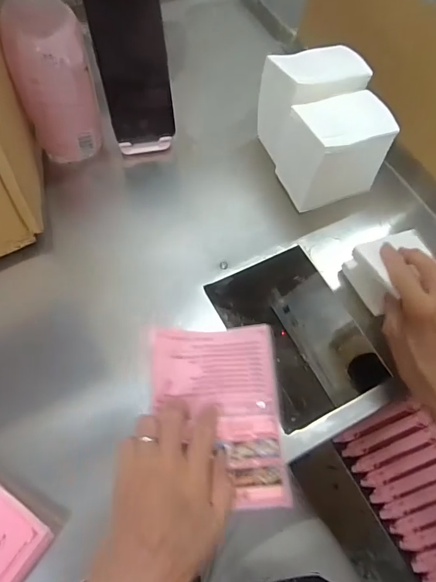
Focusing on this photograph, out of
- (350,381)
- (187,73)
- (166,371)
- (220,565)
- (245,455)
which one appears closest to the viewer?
(245,455)

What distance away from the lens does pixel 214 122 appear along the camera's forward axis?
1.797 ft

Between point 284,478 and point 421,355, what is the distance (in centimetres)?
15.9

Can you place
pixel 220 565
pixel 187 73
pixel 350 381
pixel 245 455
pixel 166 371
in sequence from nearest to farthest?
pixel 245 455
pixel 166 371
pixel 220 565
pixel 350 381
pixel 187 73

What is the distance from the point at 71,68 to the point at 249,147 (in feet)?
0.759

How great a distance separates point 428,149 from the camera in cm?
45.5

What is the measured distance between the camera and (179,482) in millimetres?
306

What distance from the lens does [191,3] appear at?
67.2cm

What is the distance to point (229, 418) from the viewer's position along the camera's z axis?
0.371 metres

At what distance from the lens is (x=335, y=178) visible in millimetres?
454

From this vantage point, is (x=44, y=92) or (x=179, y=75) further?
(x=179, y=75)

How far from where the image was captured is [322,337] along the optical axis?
1.886 ft

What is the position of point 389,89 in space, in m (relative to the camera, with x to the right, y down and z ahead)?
(0.192, -0.226, 0.451)

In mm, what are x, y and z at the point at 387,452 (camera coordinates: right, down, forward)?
(185, 176, 439)

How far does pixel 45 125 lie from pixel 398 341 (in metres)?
0.434

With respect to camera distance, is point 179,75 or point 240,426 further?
point 179,75

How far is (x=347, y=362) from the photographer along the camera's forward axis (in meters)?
0.543

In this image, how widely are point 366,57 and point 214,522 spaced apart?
1.624 feet

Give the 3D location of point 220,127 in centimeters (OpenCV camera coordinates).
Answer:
(0.4, -22.1, 54.4)

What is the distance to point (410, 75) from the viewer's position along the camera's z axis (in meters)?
0.431

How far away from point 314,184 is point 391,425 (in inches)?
10.90

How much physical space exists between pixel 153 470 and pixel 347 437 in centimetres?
24.9

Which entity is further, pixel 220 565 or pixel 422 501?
pixel 220 565
